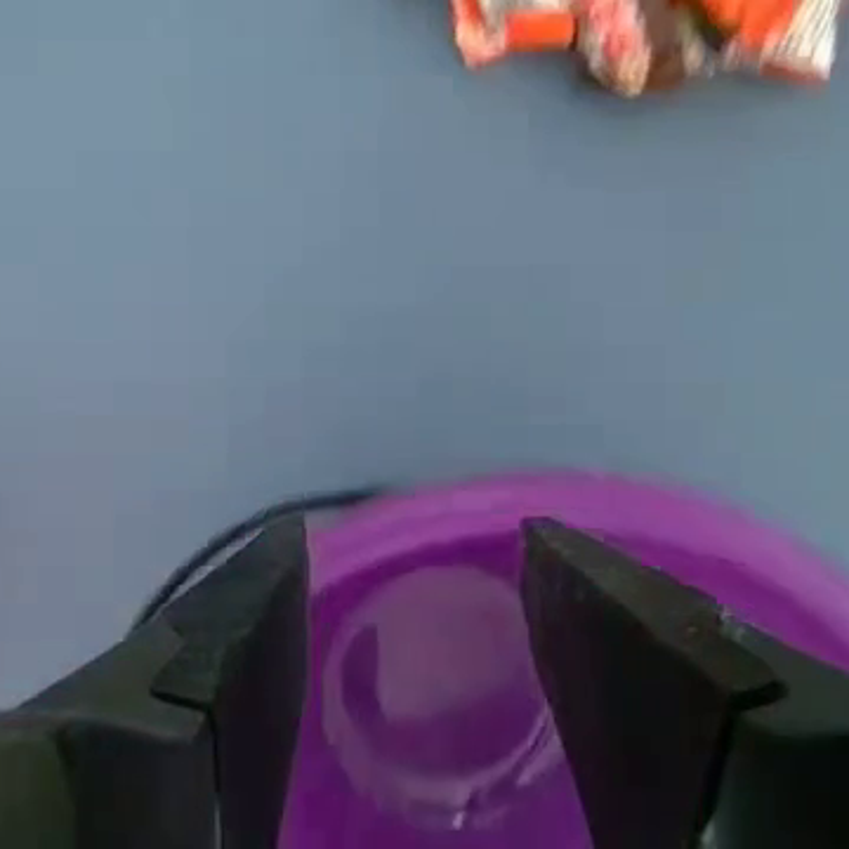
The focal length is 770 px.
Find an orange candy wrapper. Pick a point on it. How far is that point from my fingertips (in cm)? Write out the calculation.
Where the fingertips would meet: pixel (416, 566), depth ≈ 11.0 cm
Orange candy wrapper: pixel (647, 43), depth ≈ 23.2 cm
Ahead = object depth - fingertip depth = 23.2 - 11.0 = 12.2 cm
Right of the fingertips ≈ 8.2 cm
Down from the fingertips ≈ -13.8 cm
Straight-line distance = √(ahead² + right² + down²) = √(12.2² + 8.2² + (-13.8)²) = 20.2 cm
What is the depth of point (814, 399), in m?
0.259
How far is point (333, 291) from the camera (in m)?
0.255
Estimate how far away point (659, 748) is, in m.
0.068
